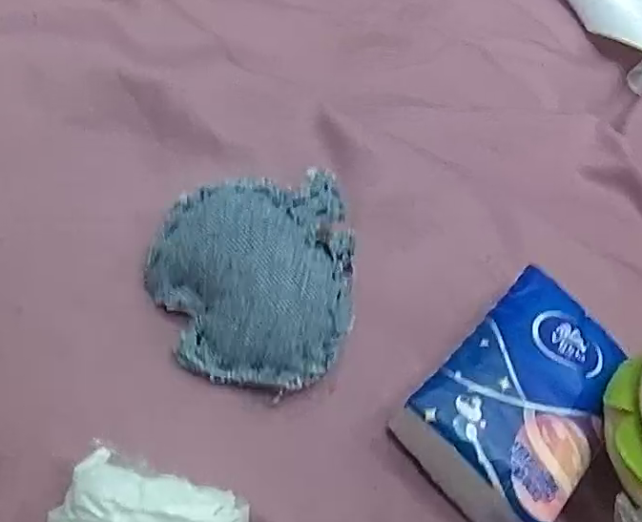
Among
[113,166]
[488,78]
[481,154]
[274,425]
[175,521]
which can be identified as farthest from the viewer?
[488,78]

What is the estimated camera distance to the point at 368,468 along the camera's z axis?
18.6 cm

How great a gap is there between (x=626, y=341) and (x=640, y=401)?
71 mm

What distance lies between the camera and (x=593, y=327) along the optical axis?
21.2 cm

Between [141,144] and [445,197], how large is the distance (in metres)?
0.10

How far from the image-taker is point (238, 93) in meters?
0.24

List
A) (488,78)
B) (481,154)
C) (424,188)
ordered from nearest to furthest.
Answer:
1. (424,188)
2. (481,154)
3. (488,78)

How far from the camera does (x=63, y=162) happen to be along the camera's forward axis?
0.21 metres

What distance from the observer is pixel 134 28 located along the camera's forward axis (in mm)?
253

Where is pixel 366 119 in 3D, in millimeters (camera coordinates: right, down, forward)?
(18, -52, 262)

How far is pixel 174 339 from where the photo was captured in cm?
19.1

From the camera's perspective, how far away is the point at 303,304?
0.624ft

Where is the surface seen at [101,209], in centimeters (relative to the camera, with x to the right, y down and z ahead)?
(-6.6, -1.7, 20.9)

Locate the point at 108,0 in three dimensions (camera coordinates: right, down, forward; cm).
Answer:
(-7.8, -10.6, 26.1)

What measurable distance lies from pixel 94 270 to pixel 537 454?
0.439 ft

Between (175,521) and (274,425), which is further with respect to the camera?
(274,425)

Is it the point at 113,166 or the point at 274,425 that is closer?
the point at 274,425

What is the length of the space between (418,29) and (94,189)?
7.13 inches

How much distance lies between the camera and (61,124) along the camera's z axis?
222 mm

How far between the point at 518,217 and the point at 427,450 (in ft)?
0.35

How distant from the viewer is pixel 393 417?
0.19 meters

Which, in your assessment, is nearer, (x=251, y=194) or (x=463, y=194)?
(x=251, y=194)

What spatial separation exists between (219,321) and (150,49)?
4.56 inches
